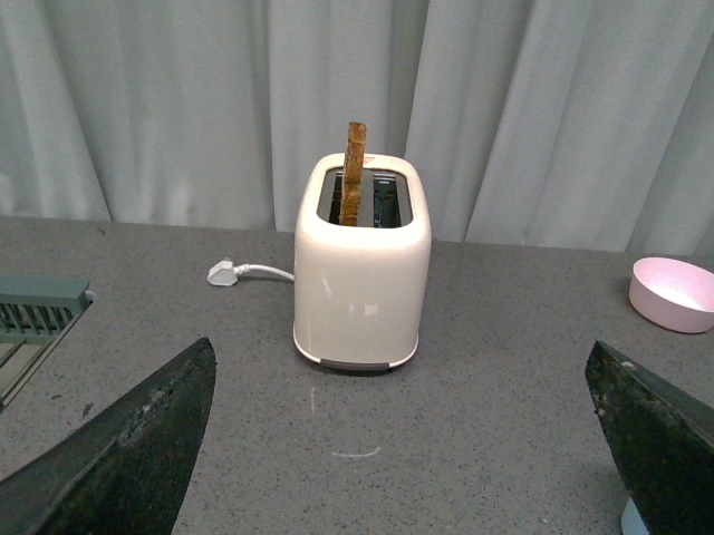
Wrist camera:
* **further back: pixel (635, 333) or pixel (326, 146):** pixel (326, 146)
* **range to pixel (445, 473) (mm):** 376
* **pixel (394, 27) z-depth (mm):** 557
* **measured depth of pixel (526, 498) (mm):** 360
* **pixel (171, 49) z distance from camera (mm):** 573
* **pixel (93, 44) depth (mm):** 576
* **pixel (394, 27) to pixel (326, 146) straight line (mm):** 175
